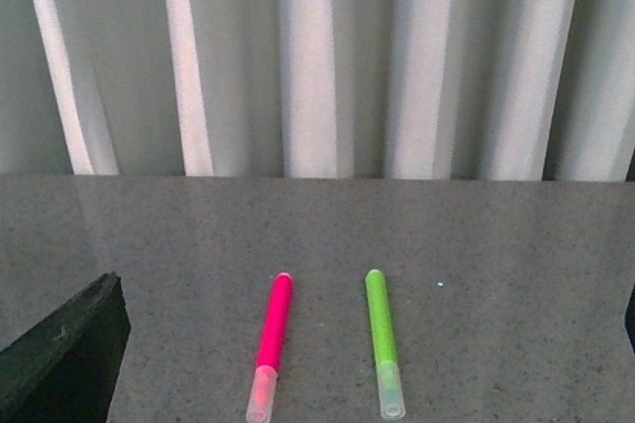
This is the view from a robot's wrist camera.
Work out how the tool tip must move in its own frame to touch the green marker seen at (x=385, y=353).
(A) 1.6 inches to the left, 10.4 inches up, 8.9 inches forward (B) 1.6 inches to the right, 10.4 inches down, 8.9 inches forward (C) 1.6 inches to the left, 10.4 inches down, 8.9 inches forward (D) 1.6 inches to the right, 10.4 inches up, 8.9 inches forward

B

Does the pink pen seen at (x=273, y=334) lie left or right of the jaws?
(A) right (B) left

B

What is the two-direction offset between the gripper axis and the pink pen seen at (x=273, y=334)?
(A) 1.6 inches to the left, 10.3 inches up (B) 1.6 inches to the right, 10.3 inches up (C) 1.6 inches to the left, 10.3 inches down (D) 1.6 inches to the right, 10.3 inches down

C

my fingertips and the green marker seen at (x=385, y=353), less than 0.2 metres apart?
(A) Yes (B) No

B

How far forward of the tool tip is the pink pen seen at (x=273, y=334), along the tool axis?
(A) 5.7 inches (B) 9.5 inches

B

